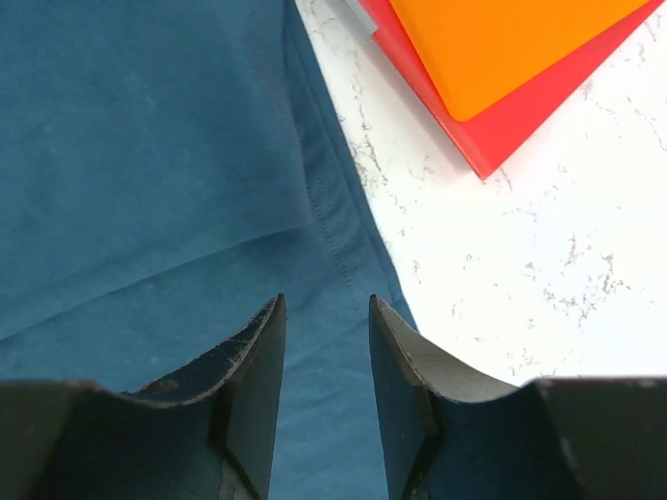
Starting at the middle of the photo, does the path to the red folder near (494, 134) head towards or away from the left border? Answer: away from
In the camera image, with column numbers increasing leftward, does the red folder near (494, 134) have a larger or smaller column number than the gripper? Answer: smaller
